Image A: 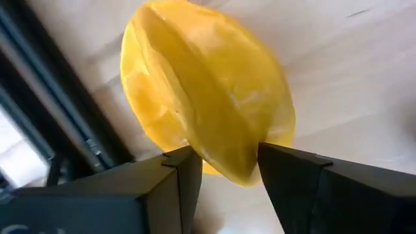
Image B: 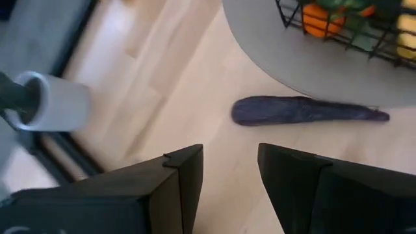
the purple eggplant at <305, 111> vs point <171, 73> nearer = The purple eggplant at <305, 111>.
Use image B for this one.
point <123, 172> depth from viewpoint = 5.8 centimeters.
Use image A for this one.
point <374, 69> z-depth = 13.3 centimeters.
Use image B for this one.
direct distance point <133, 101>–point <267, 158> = 36.4 centimeters.
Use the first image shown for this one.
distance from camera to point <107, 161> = 19.0 centimeters.
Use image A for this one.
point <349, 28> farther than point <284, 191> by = 4.5 centimeters.
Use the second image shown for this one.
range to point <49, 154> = 45.0 centimeters.
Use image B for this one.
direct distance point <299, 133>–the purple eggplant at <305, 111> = 5.1 centimeters.
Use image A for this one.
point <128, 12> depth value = 15.4 centimeters.
